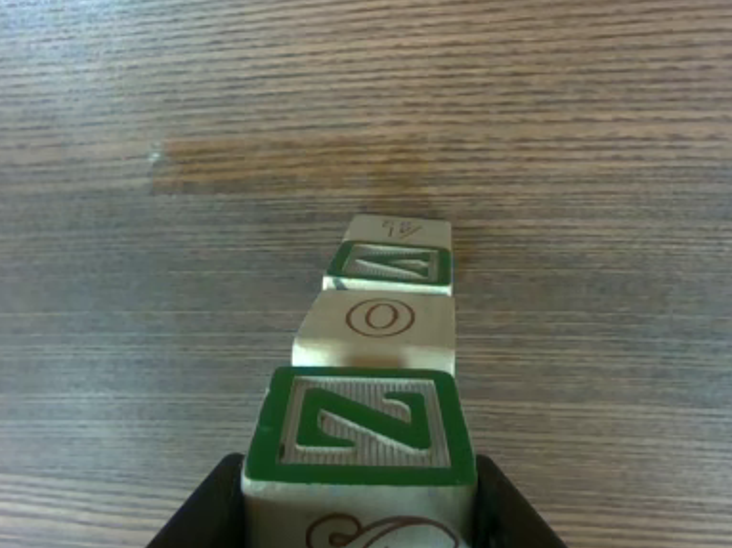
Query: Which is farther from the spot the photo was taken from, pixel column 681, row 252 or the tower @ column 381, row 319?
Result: Pixel column 681, row 252
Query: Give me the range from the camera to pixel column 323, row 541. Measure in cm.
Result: 8.1 cm
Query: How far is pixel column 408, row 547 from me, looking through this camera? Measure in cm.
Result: 8.1 cm
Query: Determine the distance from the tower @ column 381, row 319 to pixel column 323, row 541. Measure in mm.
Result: 52 mm
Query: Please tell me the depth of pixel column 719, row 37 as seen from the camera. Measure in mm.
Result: 168 mm
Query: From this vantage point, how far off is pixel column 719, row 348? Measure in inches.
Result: 7.9 in
